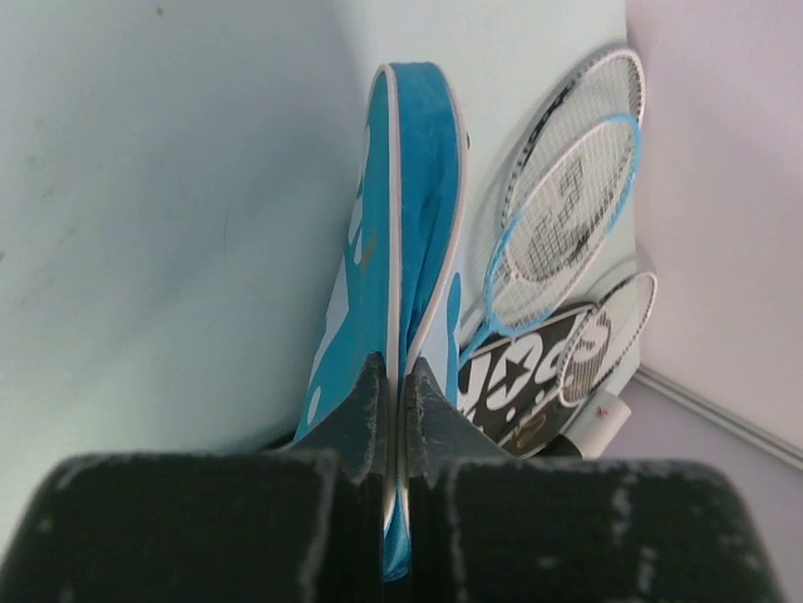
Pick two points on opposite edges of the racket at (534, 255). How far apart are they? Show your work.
Real size ≈ 26.0 cm
Opposite edges: (481, 343), (621, 114)
Apparent size = sqrt((621 - 481)^2 + (343 - 114)^2) = 268 px
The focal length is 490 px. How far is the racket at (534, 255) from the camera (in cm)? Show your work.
Depth = focal length * real size / apparent size = 490 * 26.0 / 268 = 47.5 cm
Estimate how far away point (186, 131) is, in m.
0.234
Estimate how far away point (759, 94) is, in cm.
42.0
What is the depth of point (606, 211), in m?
0.553
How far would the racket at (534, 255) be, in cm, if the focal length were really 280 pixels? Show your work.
Depth = focal length * real size / apparent size = 280 * 26.0 / 268 = 27.2 cm
